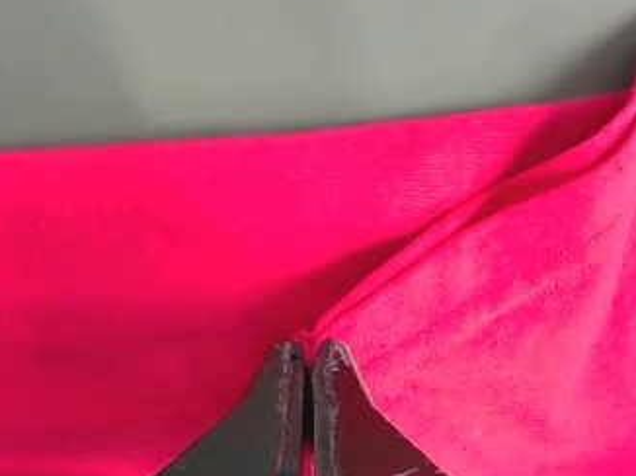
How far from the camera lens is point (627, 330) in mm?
215

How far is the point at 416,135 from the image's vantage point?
0.170m

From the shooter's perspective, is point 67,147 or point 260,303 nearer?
point 67,147

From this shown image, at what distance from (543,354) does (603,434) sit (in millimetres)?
46

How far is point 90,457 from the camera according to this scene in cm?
14.7

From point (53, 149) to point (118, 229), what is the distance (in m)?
0.018

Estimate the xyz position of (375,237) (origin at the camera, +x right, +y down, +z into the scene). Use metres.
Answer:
(0.013, 0.000, 0.169)

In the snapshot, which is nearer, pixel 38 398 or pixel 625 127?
pixel 38 398

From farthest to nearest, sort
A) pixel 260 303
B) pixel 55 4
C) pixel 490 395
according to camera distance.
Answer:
pixel 490 395, pixel 260 303, pixel 55 4

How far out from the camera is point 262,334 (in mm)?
161

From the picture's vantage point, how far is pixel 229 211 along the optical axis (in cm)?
15.0

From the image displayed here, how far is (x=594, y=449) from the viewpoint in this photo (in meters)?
0.217

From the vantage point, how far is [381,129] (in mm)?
165

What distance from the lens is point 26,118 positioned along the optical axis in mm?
133

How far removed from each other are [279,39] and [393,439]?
0.297 ft

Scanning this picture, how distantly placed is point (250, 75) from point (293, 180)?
2.3 centimetres

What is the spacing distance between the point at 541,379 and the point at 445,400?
29mm

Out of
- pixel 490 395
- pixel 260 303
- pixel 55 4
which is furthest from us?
pixel 490 395

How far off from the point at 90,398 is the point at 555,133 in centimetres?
12.5

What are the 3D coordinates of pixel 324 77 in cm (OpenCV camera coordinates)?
(0.1, -3.4, 16.1)

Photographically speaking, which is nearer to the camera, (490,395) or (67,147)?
(67,147)

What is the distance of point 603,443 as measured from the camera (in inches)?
8.59

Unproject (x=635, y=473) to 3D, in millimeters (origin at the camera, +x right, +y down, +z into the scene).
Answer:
(95, 71, 227)
